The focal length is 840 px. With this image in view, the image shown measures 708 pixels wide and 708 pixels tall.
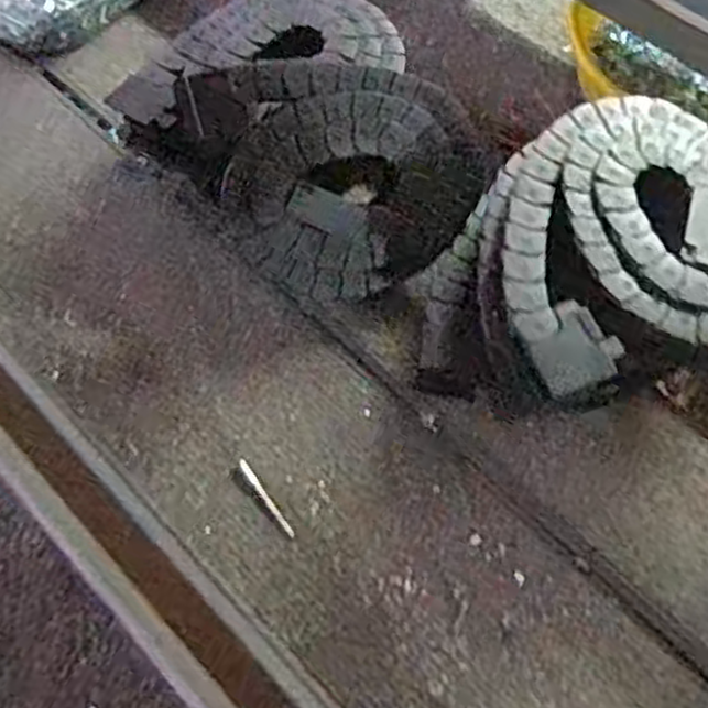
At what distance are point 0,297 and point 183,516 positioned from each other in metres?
0.182

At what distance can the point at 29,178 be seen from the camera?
0.554 m

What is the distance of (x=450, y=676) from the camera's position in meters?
0.426

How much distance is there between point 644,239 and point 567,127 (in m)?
0.078

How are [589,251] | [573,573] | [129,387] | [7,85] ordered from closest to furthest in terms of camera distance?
[589,251] → [573,573] → [129,387] → [7,85]

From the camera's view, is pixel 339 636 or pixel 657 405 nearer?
pixel 339 636

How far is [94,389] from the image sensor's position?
1.616 ft

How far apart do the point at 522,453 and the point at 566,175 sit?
15.2cm

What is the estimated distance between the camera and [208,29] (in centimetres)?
51.2

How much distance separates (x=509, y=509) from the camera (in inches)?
17.98

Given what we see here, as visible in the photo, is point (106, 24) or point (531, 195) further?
point (106, 24)

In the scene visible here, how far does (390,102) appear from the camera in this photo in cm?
45.6

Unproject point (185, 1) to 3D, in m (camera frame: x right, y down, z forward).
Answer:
(-0.132, -0.276, 0.625)

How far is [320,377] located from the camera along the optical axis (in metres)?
0.489

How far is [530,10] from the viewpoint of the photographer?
614mm

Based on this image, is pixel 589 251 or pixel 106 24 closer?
pixel 589 251

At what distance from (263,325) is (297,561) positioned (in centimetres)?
13.6

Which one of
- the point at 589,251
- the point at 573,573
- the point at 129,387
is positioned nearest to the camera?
the point at 589,251

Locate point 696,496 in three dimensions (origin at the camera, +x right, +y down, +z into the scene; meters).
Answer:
(0.183, 0.073, 0.460)

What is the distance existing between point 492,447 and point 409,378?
0.060 meters

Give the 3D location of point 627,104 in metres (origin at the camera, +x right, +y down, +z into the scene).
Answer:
(0.151, -0.139, 0.446)

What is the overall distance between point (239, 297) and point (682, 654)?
300 mm

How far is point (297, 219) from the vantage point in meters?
0.461
